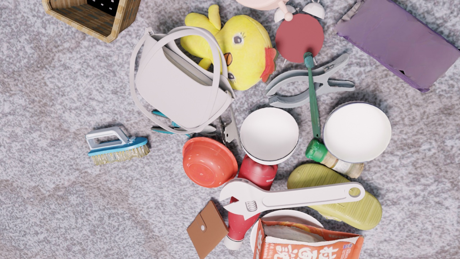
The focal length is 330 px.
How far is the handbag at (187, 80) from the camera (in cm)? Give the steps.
Opposite edges: (182, 26), (182, 134)
True span across the view ~ 19.4 cm
Apparent span = 134 - 26 = 108 px
Distance from the camera = focal length * true span / apparent span = 330 * 19.4 / 108 = 59.3 cm
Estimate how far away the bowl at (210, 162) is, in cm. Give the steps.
Opposite edges: (182, 162), (237, 162)
True span across the view ~ 11.5 cm
Apparent span = 237 - 182 = 55 px
Distance from the camera = focal length * true span / apparent span = 330 * 11.5 / 55 = 69.0 cm
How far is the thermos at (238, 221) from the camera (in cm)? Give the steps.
Opposite edges: (260, 164), (232, 249)
True span across the view ~ 19.7 cm
Apparent span = sqrt((260 - 232)**2 + (249 - 164)**2) = 89 px
Distance from the camera = focal length * true span / apparent span = 330 * 19.7 / 89 = 73.0 cm
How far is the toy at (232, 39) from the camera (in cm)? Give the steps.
Opposite edges: (187, 14), (272, 73)
True span across the view ~ 19.0 cm
Apparent span = sqrt((272 - 187)**2 + (73 - 14)**2) = 103 px
Distance from the camera = focal length * true span / apparent span = 330 * 19.0 / 103 = 60.9 cm
